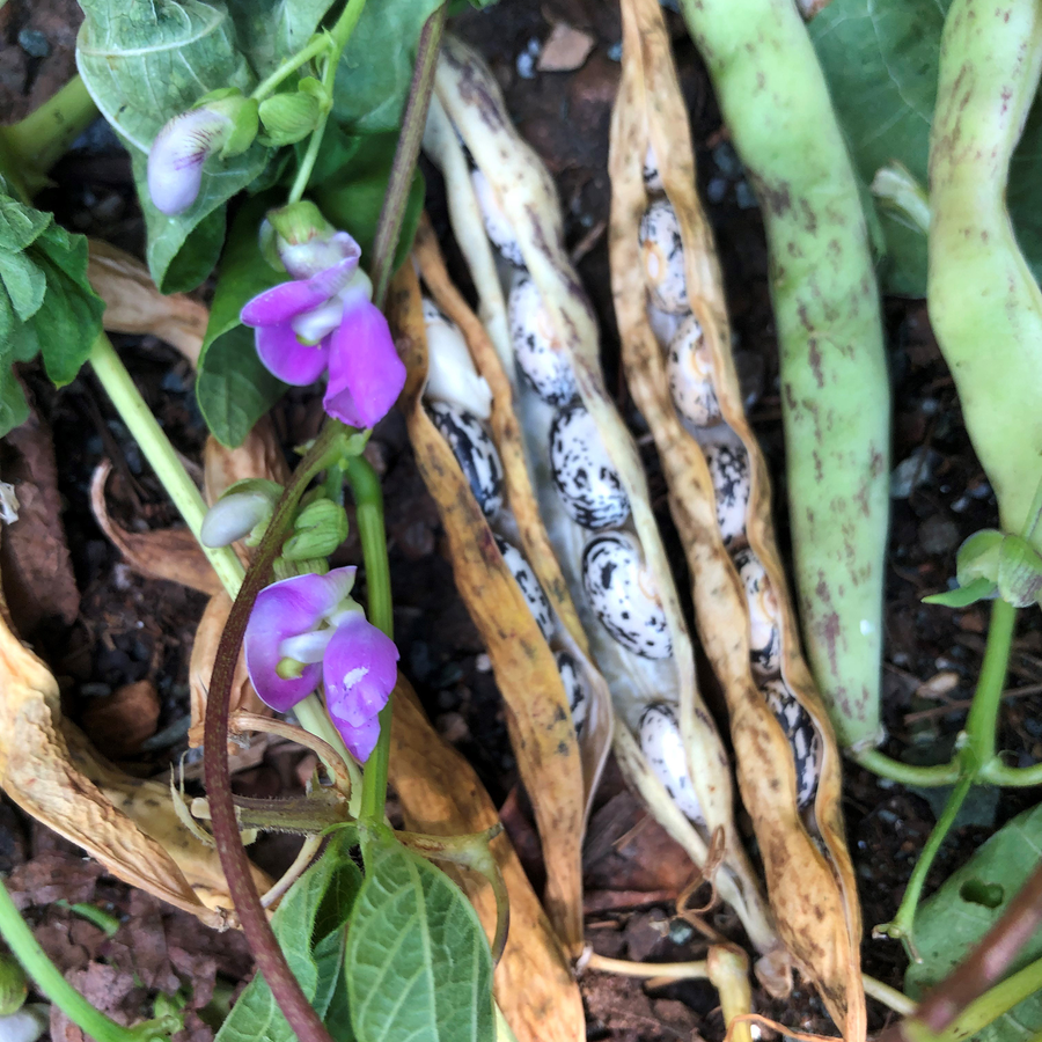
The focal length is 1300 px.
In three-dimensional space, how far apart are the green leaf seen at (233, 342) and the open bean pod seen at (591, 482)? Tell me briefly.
About 5.3cm, straight-line.
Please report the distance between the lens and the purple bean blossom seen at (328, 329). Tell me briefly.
Looks like 16.1cm.
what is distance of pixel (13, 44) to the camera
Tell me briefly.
Roughly 18.2cm.
